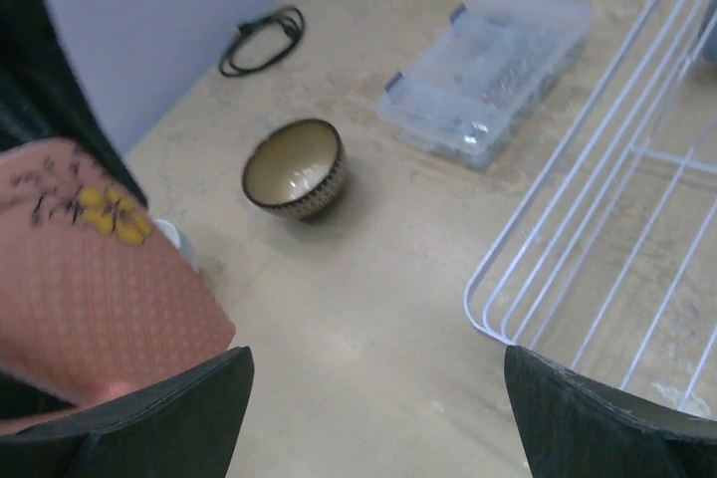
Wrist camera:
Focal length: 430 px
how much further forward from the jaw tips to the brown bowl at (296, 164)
About 33.4 centimeters.

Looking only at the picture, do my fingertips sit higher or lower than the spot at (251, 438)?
Higher.

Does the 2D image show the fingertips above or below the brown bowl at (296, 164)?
Below.

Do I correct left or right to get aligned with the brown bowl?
Left.

